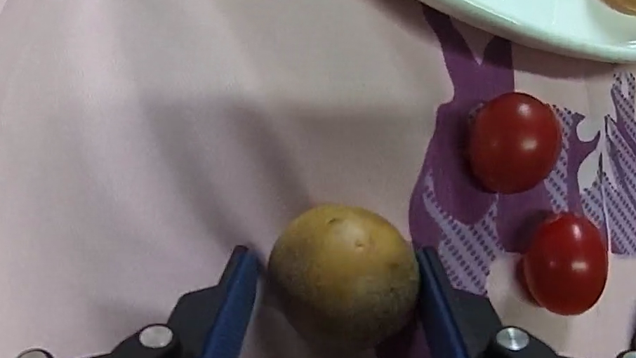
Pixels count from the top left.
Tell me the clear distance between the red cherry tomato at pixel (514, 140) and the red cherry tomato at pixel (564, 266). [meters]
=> 0.01 m
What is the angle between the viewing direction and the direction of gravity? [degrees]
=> 14 deg
